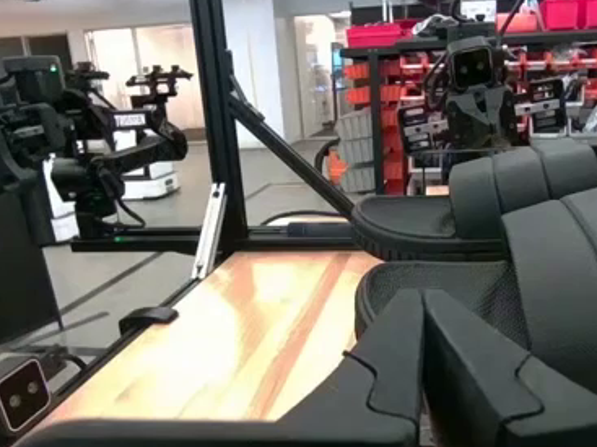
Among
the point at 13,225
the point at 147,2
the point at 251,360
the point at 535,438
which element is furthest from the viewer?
the point at 147,2

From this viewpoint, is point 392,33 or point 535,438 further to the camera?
point 392,33

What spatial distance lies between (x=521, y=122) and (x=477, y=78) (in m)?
0.075

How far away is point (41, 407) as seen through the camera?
445 mm

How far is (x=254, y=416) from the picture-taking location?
417 mm

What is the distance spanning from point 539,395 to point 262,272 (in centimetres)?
66.0

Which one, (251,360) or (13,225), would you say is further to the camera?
(13,225)

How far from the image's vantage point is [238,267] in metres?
0.742

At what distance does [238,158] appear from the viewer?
0.776 m

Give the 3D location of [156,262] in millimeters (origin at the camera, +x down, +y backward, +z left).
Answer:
(221, -3119, 792)

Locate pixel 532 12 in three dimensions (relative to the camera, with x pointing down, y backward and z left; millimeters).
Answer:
(-833, -1948, -919)

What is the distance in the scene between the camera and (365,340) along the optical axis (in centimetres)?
7.8

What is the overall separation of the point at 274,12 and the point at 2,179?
447.7cm

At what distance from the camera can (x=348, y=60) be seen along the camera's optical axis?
2.522 m

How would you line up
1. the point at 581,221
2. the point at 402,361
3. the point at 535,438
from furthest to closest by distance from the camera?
the point at 581,221 → the point at 402,361 → the point at 535,438

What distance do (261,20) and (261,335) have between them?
465.9 centimetres

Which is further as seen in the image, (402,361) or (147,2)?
(147,2)

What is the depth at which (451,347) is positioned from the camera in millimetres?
76

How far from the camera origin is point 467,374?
0.068 meters

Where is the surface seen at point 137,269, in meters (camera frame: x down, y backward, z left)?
(0.251, -3.048, 0.878)

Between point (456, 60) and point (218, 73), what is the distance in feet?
1.080

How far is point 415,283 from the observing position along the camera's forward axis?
0.674ft

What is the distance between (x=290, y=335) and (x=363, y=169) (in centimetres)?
214.6
